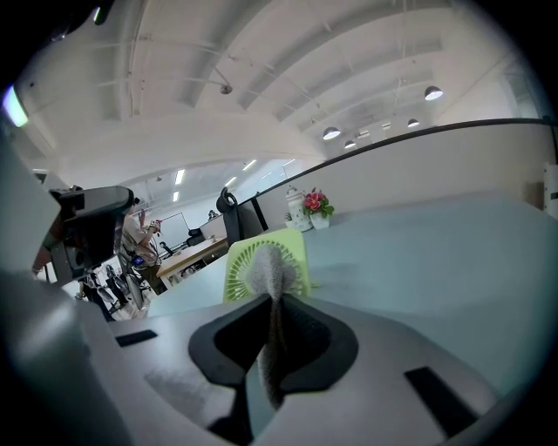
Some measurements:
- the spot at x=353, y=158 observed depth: 45.7 centimetres
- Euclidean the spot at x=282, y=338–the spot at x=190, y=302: 34.5 centimetres
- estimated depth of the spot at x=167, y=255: 301.9 centimetres
